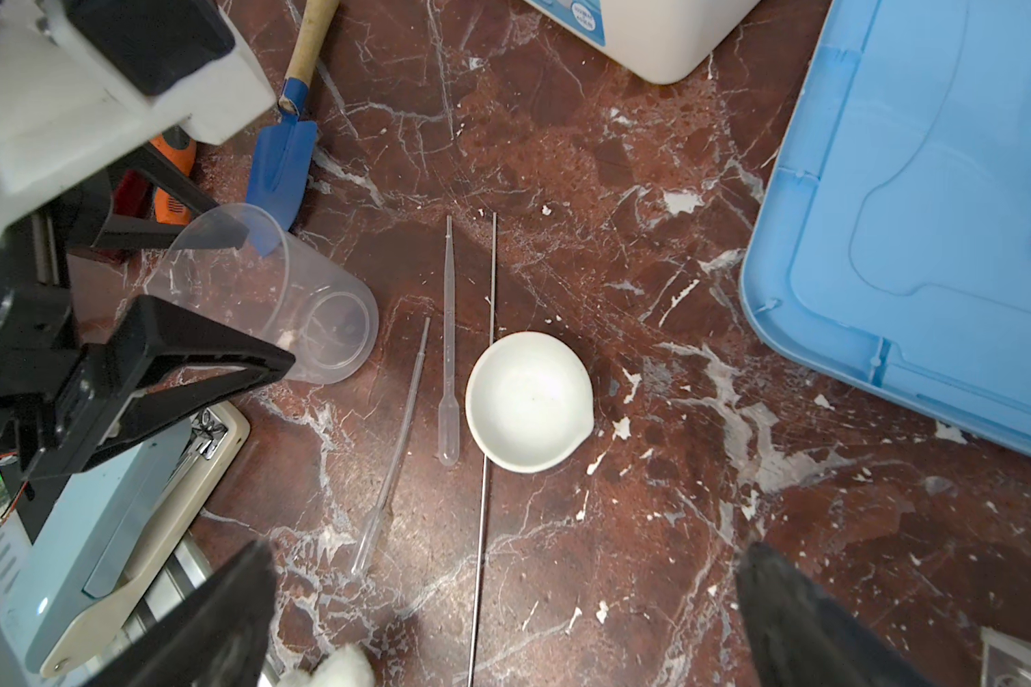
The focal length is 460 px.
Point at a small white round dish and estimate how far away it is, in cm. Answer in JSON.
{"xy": [528, 384], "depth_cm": 24.8}
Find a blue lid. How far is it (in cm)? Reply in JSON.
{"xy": [961, 259], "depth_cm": 21.8}
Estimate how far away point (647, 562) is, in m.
0.23
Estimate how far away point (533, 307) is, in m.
0.27
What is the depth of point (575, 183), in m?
0.29
